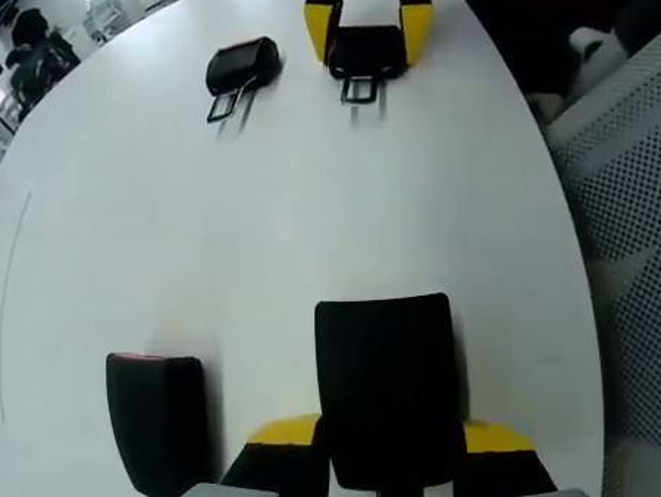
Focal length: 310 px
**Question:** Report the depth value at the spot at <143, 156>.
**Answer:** Roughly 0.209 metres

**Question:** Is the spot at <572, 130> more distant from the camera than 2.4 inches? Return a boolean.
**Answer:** True

